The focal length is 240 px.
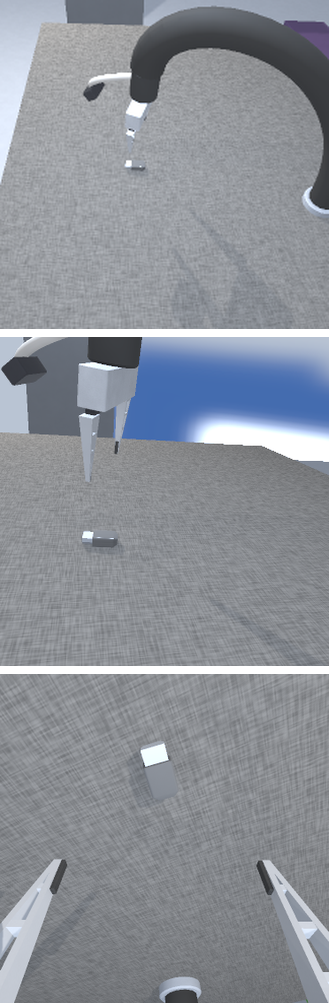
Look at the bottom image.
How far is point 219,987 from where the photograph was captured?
0.561 metres

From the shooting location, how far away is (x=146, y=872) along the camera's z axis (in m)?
0.318

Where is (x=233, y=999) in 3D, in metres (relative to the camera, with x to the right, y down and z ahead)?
(0.171, 0.396, 0.611)

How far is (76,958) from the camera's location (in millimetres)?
430

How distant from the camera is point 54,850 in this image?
28.2cm

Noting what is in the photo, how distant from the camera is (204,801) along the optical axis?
260 mm

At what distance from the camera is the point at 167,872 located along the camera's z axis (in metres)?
0.321

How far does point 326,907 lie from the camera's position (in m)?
0.404

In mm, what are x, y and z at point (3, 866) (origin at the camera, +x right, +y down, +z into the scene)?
(-193, 33, 289)

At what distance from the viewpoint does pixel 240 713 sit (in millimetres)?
211

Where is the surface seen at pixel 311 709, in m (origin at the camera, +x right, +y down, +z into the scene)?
(0.130, -0.114, 0.214)

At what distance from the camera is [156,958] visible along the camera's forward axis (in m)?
0.455
